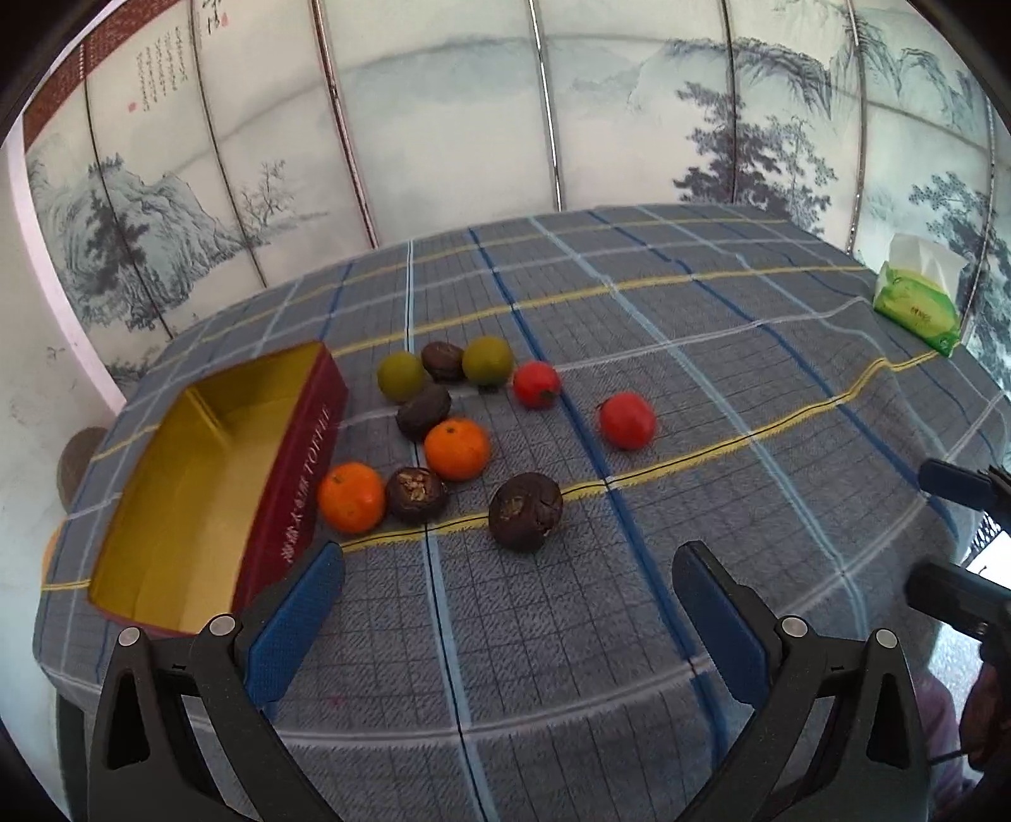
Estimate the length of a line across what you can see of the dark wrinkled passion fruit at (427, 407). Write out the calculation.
Actual size ≈ 3.9 cm
Opposite edges: (402, 432), (446, 390)
Apparent size = √((446 - 402)² + (432 - 390)²) = 61 px
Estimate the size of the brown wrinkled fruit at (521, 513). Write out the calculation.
Actual size ≈ 4.0 cm
Opposite edges: (500, 544), (548, 477)
Apparent size = √((548 - 500)² + (544 - 477)²) = 82 px
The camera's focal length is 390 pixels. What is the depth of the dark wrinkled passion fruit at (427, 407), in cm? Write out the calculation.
Depth = focal length × actual size / apparent size = 390 × 3.9 / 61 = 24.9 cm
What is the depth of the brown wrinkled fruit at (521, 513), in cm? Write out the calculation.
Depth = focal length × actual size / apparent size = 390 × 4.0 / 82 = 19.0 cm
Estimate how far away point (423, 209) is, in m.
0.856
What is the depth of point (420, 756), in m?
0.120
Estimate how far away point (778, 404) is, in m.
0.230
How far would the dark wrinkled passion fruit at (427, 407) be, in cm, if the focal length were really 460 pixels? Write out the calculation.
Depth = focal length × actual size / apparent size = 460 × 3.9 / 61 = 29.4 cm
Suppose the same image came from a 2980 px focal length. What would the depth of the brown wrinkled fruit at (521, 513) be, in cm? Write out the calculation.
Depth = focal length × actual size / apparent size = 2980 × 4.0 / 82 = 145.4 cm
